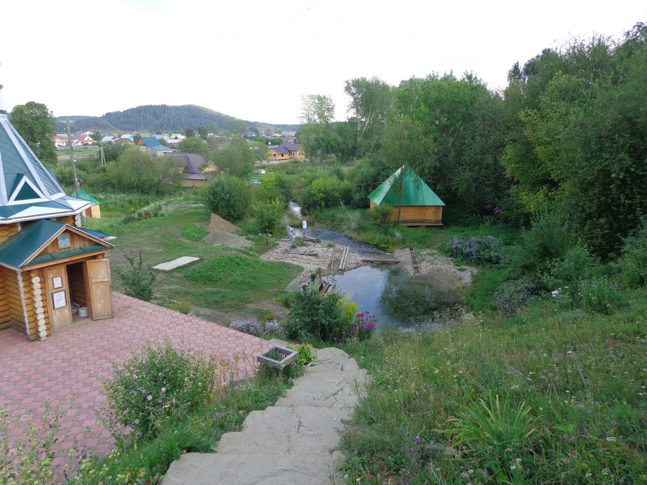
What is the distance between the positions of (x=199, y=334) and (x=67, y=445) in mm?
3497

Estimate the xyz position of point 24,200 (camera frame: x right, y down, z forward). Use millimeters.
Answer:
(-6442, -912, 8305)

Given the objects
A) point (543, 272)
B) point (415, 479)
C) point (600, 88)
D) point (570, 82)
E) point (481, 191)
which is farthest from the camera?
point (481, 191)

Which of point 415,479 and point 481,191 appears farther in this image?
point 481,191

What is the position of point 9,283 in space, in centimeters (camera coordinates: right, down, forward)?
(-665, 88, 818)

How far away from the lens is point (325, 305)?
8.51 m

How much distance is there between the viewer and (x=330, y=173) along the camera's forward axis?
32.3 metres

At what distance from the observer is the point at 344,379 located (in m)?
5.61

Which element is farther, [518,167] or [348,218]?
[348,218]

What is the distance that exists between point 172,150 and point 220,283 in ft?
231

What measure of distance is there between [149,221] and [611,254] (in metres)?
22.6

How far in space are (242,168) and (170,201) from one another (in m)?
6.89

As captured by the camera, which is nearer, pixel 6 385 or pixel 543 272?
pixel 6 385

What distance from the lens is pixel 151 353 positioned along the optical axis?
475cm

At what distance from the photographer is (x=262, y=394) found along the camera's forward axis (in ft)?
16.3

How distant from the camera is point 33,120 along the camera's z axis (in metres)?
34.4

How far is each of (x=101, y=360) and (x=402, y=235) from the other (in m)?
15.7

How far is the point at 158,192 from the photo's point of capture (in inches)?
1404

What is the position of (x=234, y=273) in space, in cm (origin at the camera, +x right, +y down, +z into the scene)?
(-336, 117, 1450)

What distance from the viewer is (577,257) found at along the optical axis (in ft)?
28.6

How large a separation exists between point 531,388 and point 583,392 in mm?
426

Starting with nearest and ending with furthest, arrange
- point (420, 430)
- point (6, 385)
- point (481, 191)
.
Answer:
point (420, 430) < point (6, 385) < point (481, 191)

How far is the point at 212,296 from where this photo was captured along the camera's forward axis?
12.2 m
